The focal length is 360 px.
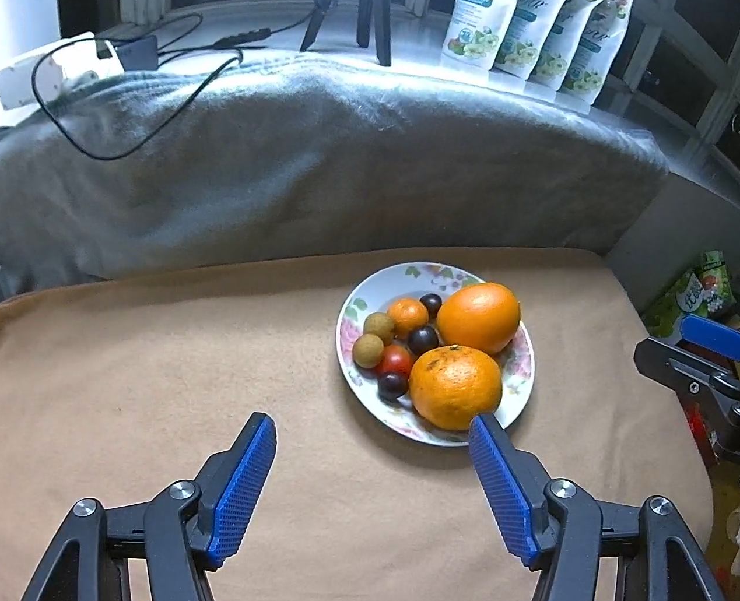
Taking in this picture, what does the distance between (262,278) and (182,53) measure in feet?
0.992

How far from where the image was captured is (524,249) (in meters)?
0.417

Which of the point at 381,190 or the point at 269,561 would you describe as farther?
the point at 381,190

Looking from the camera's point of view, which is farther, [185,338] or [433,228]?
[433,228]

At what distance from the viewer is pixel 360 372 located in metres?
0.279

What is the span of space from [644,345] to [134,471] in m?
0.355

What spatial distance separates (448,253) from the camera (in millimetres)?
390

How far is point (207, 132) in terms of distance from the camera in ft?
0.760

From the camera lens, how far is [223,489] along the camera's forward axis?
71 mm

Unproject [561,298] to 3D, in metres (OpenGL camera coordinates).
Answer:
(0.234, 0.005, -0.390)

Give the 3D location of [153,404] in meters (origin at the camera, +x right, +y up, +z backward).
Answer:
(-0.189, -0.087, -0.256)

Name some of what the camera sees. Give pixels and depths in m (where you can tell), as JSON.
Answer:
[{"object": "power adapter", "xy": [53, 75]}, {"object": "tan cloth", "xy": [147, 381], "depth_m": 0.267}, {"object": "small tangerine", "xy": [407, 314], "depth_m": 0.309}, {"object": "grey blanket", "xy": [293, 171], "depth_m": 0.267}, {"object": "flowered white plate", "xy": [523, 366], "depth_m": 0.299}, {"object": "red tomato", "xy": [396, 359], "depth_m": 0.283}]

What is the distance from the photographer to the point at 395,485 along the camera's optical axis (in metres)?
0.246

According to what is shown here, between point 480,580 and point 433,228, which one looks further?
point 433,228

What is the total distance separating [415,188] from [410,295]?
0.339 feet

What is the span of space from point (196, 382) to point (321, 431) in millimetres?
118

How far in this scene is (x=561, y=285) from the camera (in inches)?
15.84

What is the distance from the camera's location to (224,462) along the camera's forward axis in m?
0.082
